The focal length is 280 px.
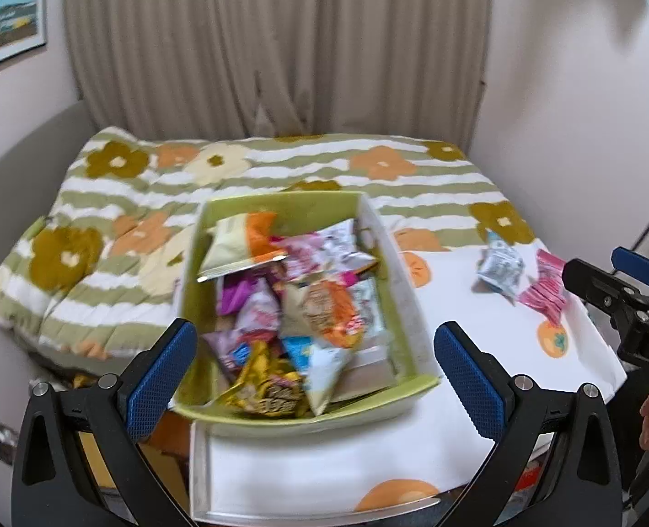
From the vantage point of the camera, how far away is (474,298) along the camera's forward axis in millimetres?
443

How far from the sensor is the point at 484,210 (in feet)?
3.032

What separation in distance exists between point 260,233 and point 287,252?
4.2 cm

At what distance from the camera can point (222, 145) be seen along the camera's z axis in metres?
1.126

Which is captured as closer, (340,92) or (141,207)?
(141,207)

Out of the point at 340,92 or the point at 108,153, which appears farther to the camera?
the point at 340,92

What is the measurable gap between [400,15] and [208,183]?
1.145m

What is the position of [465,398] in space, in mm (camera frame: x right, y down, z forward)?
(50, 49, 84)

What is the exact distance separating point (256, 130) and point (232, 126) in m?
0.124

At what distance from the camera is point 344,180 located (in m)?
1.042

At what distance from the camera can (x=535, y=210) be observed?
93.5 cm

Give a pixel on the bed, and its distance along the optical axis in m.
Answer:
(88,219), 0.706 m

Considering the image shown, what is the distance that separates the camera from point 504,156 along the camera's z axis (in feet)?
3.525

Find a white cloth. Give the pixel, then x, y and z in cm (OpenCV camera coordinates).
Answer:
(317,465), at (-0.7, 24.3, 27.4)

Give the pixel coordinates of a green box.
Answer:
(294,423)

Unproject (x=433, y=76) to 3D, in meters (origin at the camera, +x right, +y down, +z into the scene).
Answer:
(0.555, -0.916, 1.098)

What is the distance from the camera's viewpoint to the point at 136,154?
980 millimetres

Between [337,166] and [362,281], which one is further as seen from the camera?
[337,166]

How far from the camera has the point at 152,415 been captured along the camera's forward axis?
0.068 meters

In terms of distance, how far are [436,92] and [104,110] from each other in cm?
166.8
